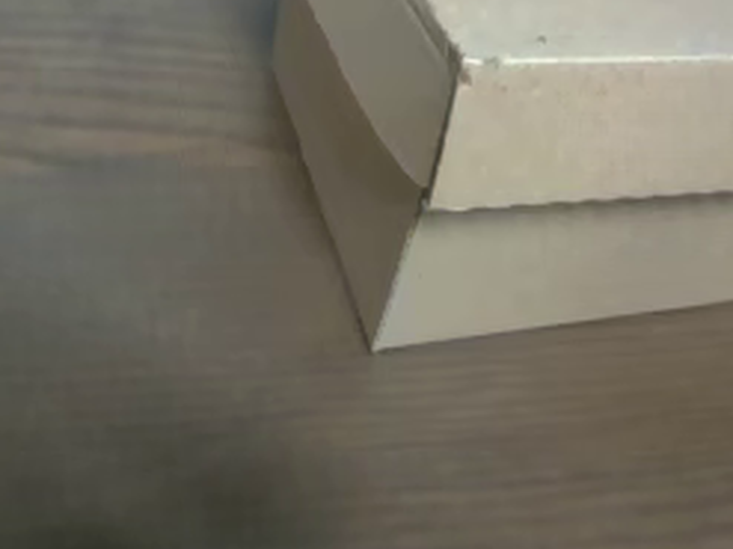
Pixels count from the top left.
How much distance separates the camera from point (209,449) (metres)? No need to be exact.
Point (209,449) sits about 0.25 m away.
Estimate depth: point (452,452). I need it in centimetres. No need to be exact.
Maybe 27 cm.
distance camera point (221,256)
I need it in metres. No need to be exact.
The camera is 0.30 m from point (221,256).
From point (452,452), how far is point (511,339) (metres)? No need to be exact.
Straight line: 0.05 m.
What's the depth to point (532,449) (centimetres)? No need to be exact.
The depth is 27 cm.
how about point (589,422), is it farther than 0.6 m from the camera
no
